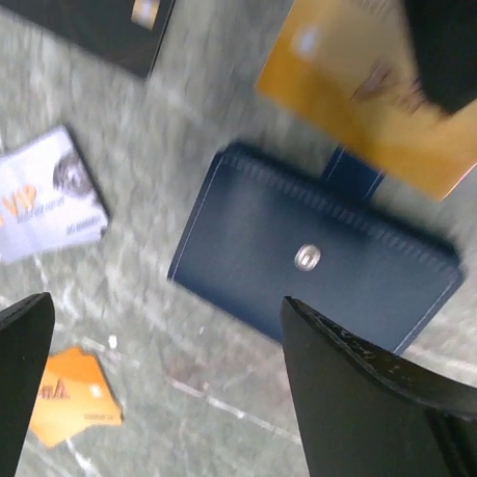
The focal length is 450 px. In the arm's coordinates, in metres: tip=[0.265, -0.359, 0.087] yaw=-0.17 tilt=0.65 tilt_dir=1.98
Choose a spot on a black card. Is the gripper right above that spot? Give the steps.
Black card: pixel (115, 28)
Going straight down, the gripper lands at: (221, 249)
Offset right in the picture ~ -0.055 m
Offset up in the picture ~ 0.092 m
Picture right, in the arm's axes = (cos(yaw), sin(yaw)) = (cos(-0.17), sin(-0.17)) = (0.986, -0.169)
Picture up, in the arm's axes = (-sin(yaw), cos(yaw)) = (0.169, 0.986)
Move = offset right * picture right + offset up * picture up = -0.055 * (0.986, -0.169) + 0.092 * (0.169, 0.986) = (-0.039, 0.100) m
Goal = tip + move = (0.265, -0.359) + (-0.039, 0.100) = (0.226, -0.259) m
Distance to move = sqrt((-0.039)**2 + 0.100**2) = 0.107 m
Lined up (within 0.02 m)? 0.107 >= 0.02, so no
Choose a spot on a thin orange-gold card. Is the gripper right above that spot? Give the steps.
Thin orange-gold card: pixel (339, 75)
Going straight down, the gripper lands at: (221, 249)
Offset right in the picture ~ 0.040 m
Offset up in the picture ~ 0.073 m
Picture right, in the arm's axes = (cos(yaw), sin(yaw)) = (cos(-0.17), sin(-0.17)) = (0.986, -0.169)
Picture up, in the arm's axes = (-sin(yaw), cos(yaw)) = (0.169, 0.986)
Move = offset right * picture right + offset up * picture up = 0.040 * (0.986, -0.169) + 0.073 * (0.169, 0.986) = (0.052, 0.065) m
Goal = tip + move = (0.265, -0.359) + (0.052, 0.065) = (0.317, -0.294) m
Distance to move = sqrt(0.052**2 + 0.065**2) = 0.083 m
Lined up (within 0.02 m)? 0.083 >= 0.02, so no
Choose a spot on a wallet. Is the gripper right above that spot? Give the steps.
Wallet: pixel (281, 239)
Going straight down, the gripper lands at: (221, 249)
Offset right in the picture ~ 0.025 m
Offset up in the picture ~ 0.008 m
Picture right, in the arm's axes = (cos(yaw), sin(yaw)) = (cos(-0.17), sin(-0.17)) = (0.986, -0.169)
Picture up, in the arm's axes = (-sin(yaw), cos(yaw)) = (0.169, 0.986)
Move = offset right * picture right + offset up * picture up = 0.025 * (0.986, -0.169) + 0.008 * (0.169, 0.986) = (0.026, 0.004) m
Goal = tip + move = (0.265, -0.359) + (0.026, 0.004) = (0.291, -0.355) m
Distance to move = sqrt(0.026**2 + 0.004**2) = 0.026 m
Lined up (within 0.02 m)? 0.026 >= 0.02, so no
